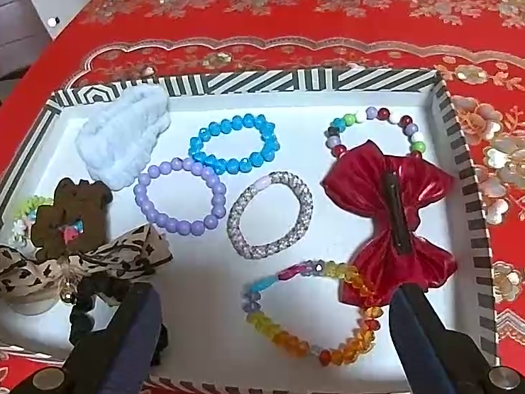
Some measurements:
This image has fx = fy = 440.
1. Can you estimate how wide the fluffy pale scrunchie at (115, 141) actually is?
roughly 0.05 m
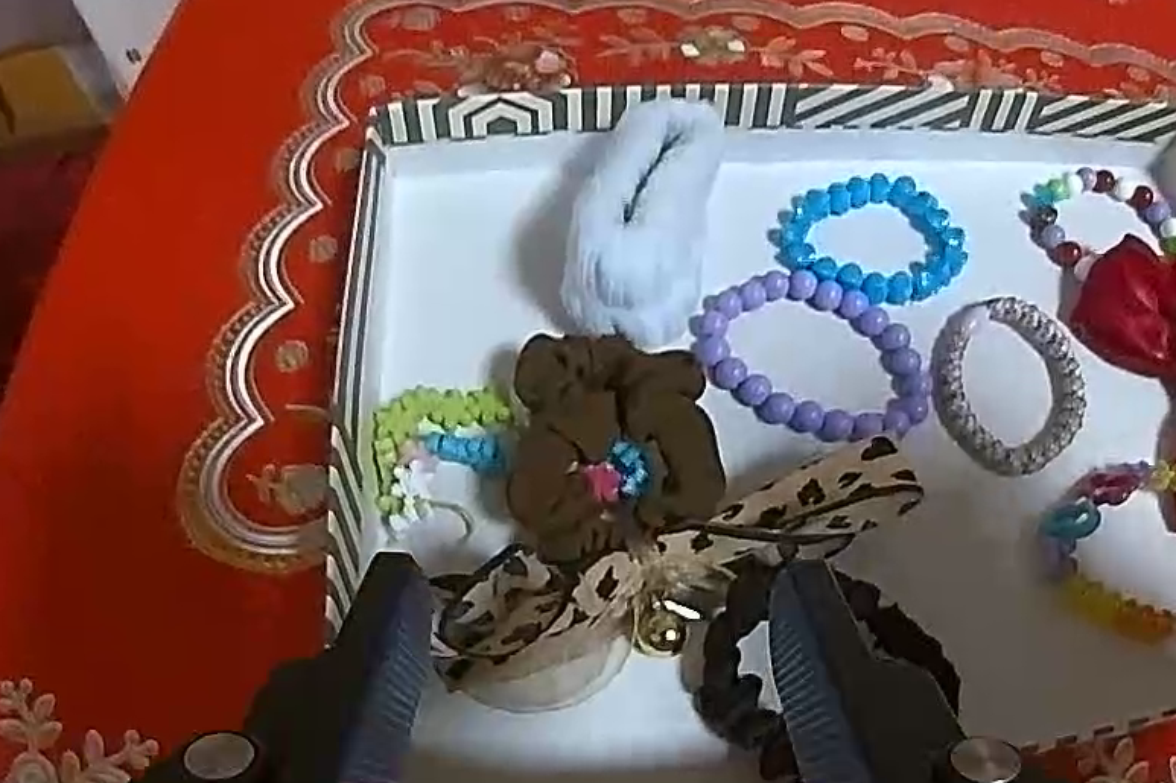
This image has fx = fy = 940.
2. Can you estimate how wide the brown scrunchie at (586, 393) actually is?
roughly 0.05 m
